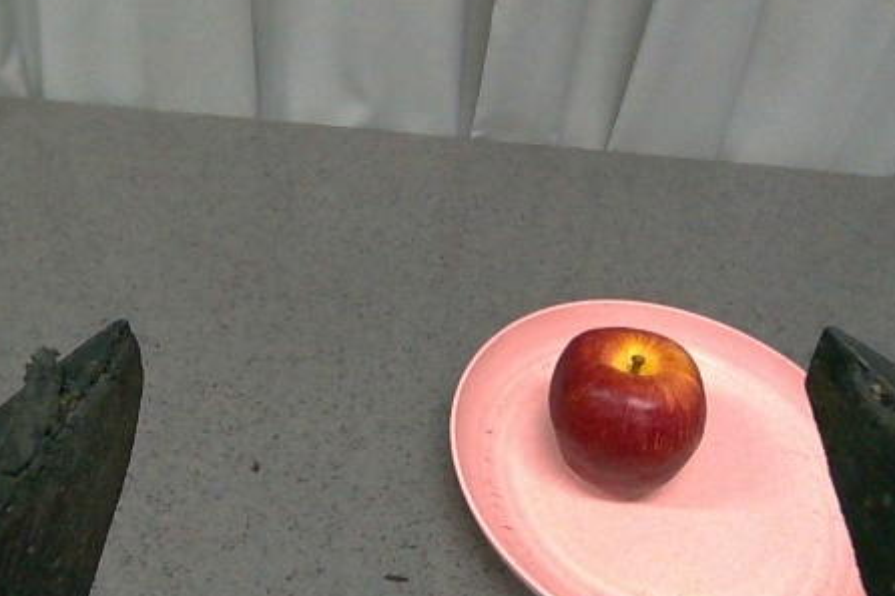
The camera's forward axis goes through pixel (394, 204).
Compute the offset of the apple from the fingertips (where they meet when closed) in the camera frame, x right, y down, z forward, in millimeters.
(100, 77, 278)
